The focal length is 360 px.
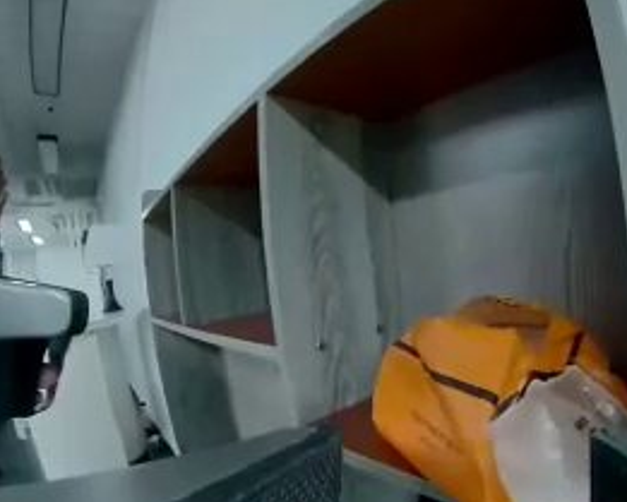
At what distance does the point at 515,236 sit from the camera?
246 mm

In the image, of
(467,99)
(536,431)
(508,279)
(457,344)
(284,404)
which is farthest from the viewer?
(284,404)

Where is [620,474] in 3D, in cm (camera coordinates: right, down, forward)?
(6.2, 5.1, 5.1)

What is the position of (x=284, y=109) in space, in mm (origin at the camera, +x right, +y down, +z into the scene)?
(-28, -117, 307)

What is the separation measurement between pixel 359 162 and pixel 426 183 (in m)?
0.068

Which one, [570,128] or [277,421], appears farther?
[277,421]

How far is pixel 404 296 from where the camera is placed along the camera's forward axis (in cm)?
34.6

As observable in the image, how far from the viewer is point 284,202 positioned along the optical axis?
0.991 feet

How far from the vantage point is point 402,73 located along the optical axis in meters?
0.263

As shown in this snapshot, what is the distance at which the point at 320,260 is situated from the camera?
0.314m

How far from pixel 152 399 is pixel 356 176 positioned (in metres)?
1.876

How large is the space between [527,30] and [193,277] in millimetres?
517

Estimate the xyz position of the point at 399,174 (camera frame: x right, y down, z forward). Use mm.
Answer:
(82, -77, 349)

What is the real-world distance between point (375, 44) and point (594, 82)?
0.156m

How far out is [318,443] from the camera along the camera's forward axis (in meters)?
0.084

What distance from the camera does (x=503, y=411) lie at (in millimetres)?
121

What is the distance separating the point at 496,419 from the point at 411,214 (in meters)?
0.241

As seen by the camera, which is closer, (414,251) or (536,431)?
(536,431)

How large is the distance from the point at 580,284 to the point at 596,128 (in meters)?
0.113

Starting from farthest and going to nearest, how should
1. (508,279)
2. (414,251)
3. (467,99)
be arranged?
(414,251)
(467,99)
(508,279)

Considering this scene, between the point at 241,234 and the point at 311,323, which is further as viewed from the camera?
the point at 241,234

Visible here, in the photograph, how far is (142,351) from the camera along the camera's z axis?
1799mm

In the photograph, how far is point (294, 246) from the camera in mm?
303
